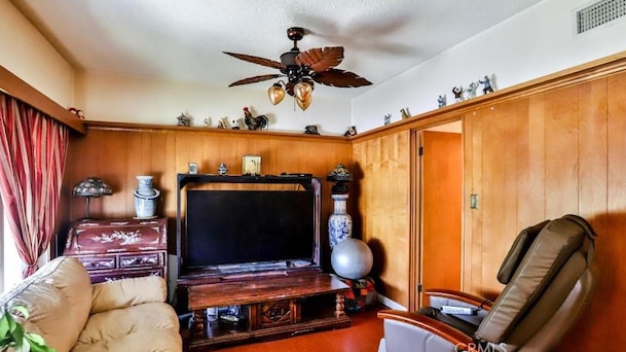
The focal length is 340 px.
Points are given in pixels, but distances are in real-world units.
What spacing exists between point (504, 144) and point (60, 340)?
9.85 ft

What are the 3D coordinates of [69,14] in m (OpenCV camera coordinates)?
(-1.72, -1.14, 2.37)

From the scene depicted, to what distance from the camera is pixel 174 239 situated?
3.79 meters

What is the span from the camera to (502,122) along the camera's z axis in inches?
98.8

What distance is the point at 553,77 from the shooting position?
6.90 feet

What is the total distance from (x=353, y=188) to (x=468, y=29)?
96.6 inches

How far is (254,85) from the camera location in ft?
13.3

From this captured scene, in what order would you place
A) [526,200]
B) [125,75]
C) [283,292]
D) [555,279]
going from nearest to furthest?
1. [555,279]
2. [526,200]
3. [283,292]
4. [125,75]

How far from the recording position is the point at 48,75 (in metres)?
2.85

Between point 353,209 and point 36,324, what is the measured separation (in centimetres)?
353

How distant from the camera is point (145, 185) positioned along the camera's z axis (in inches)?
139

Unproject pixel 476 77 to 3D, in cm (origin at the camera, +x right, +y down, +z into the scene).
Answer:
(135, -81, 277)

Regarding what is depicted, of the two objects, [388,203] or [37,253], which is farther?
[388,203]

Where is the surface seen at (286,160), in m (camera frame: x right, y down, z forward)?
(-0.34, -0.21, 4.32)

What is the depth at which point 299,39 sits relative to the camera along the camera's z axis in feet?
8.65

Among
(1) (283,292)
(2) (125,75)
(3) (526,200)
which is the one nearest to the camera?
(3) (526,200)

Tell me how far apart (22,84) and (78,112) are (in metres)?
1.45

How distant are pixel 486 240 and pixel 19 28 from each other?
3712 millimetres

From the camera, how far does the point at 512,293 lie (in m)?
1.61

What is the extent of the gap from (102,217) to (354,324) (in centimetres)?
287

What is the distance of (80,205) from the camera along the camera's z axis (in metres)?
3.55

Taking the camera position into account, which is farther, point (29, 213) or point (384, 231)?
point (384, 231)

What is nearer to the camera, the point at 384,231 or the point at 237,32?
the point at 237,32
